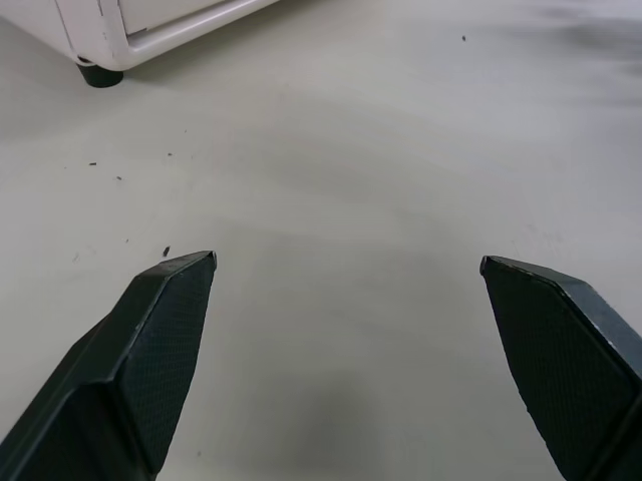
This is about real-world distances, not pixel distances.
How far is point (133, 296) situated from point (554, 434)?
0.079 metres

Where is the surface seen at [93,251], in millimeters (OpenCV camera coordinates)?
(-81, 3, 140)

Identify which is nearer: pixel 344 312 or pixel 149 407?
pixel 149 407

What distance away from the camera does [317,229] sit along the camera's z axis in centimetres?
15.1

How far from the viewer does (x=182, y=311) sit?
7.8 centimetres

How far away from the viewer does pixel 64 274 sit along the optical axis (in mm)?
133

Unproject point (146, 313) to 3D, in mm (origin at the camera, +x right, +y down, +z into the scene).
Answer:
(-29, 12, 65)

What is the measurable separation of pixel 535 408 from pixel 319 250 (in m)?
0.086

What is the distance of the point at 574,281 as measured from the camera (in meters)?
0.075

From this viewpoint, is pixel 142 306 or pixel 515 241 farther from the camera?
pixel 515 241

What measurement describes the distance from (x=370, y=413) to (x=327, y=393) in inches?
0.51

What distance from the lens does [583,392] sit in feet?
0.211

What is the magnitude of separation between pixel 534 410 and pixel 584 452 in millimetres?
13

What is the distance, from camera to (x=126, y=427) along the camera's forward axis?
0.059 metres

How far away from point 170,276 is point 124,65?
0.460 ft

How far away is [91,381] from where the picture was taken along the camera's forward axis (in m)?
0.055

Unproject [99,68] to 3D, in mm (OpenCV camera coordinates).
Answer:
(-107, -84, 188)

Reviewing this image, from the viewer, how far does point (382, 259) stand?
0.466ft

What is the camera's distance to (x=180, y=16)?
0.185m

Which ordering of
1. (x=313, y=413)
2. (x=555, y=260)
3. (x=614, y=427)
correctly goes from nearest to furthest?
(x=614, y=427)
(x=313, y=413)
(x=555, y=260)

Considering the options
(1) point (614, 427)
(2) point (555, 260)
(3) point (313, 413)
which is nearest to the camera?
(1) point (614, 427)

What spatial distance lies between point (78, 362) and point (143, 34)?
167 mm

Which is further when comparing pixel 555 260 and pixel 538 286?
pixel 555 260
